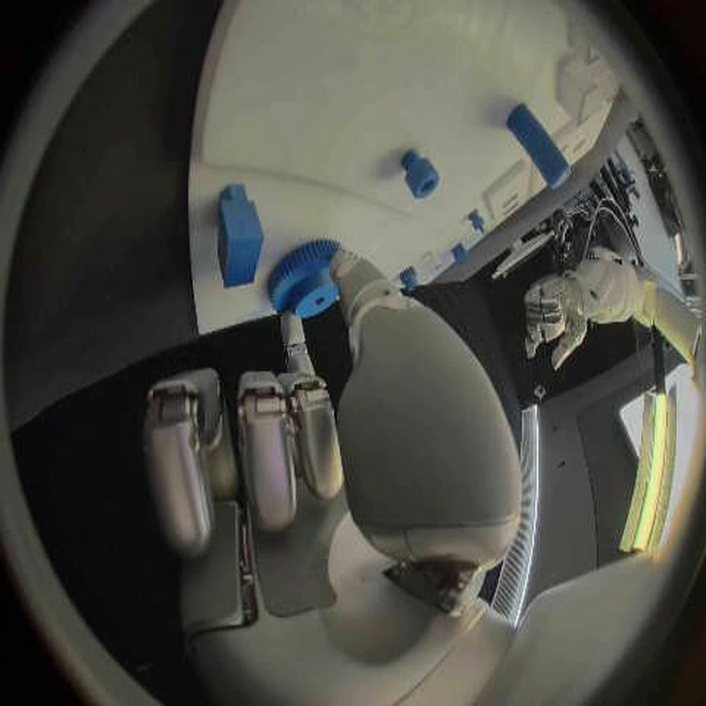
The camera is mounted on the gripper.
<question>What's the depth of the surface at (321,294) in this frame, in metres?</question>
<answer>Roughly 0.126 metres from the viewpoint.</answer>
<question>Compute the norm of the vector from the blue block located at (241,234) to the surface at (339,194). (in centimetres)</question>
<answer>I'd say 4.5 centimetres.</answer>
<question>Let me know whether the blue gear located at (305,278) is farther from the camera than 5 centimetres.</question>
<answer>Yes</answer>
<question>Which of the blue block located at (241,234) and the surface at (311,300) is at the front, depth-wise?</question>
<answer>The closer one is the blue block located at (241,234).</answer>
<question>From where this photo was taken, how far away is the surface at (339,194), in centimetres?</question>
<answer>About 7.6 centimetres.</answer>
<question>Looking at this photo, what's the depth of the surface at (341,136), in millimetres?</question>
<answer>About 50 millimetres.</answer>
